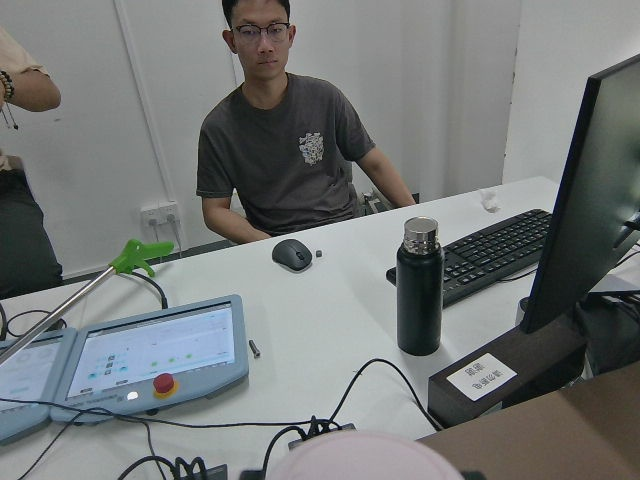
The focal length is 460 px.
Input: Judging from the image, how far is the surface at 315,296 from the surface at 145,86?
Output: 1.53 m.
Input: Depth check: which is nearer the camera, the surface at 376,398 or the surface at 322,101?
Output: The surface at 376,398.
Input: At what distance from the camera does the surface at 444,138 appear?
Output: 2.17 m.
Input: Estimate depth: the surface at 233,221.
Output: 1.35 m.
Input: Identify whichever of the surface at 611,199 and the surface at 145,86 lies farther from the camera.
Output: The surface at 145,86.
Input: Camera distance of the surface at 315,296?
Output: 0.91 m.
